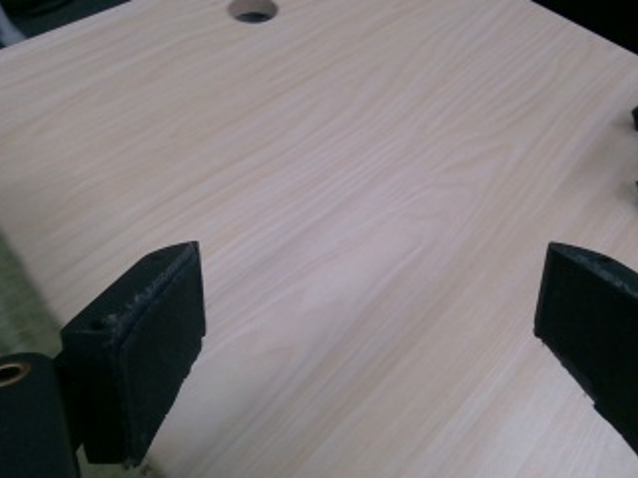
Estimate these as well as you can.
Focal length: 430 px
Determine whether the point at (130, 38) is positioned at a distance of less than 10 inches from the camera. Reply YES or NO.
NO
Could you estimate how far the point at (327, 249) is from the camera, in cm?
28.5
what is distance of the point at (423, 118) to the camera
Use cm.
35.7
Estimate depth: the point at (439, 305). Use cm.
26.8
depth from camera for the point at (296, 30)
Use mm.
415
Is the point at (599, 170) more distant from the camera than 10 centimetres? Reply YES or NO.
YES
